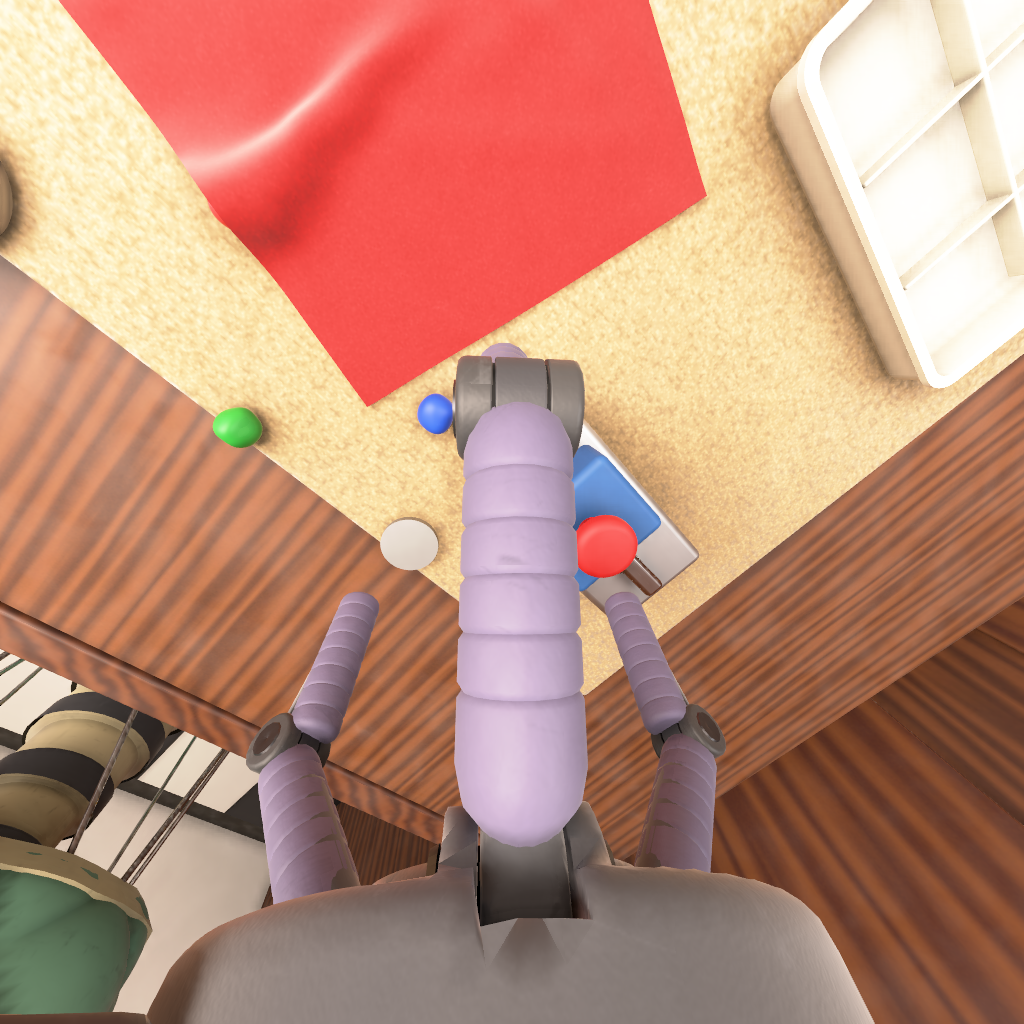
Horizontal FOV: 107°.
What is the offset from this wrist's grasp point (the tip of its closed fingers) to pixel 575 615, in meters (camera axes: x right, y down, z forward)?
(0.012, 0.000, -0.090)

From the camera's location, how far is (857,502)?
0.307 m

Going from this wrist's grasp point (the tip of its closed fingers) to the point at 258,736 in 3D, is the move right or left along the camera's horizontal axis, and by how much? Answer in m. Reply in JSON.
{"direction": "left", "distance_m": 0.062}

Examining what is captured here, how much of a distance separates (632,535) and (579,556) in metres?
0.024

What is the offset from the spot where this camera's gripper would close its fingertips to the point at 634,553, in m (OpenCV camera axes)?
(0.057, 0.007, 0.030)

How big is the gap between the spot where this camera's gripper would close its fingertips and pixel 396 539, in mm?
142

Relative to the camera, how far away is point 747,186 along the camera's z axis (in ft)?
0.673

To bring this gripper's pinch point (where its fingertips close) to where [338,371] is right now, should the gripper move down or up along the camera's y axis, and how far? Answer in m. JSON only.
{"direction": "up", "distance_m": 0.091}

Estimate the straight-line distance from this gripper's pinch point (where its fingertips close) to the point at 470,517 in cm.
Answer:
8.8

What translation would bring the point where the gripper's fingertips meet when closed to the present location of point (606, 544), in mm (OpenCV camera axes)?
(44, 3, 26)

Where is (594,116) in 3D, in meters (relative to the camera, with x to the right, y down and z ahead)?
(0.041, -0.194, 0.186)

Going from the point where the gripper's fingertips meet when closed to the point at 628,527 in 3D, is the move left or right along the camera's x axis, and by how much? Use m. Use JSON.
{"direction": "right", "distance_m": 0.054}

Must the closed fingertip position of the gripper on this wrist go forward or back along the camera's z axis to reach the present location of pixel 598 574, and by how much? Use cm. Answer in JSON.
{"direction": "forward", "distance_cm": 3.1}

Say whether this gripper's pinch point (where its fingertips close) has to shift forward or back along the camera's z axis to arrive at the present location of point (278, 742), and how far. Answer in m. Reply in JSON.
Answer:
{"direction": "back", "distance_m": 0.034}

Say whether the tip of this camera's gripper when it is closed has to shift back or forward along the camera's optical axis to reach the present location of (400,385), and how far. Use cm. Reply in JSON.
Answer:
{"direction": "forward", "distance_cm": 9.0}

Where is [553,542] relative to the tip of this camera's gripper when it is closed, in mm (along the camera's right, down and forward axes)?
(10, -7, -90)

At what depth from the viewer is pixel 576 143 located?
0.619 feet

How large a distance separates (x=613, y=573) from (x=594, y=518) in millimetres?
26

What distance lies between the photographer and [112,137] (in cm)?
17.1

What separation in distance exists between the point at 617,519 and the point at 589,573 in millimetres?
26
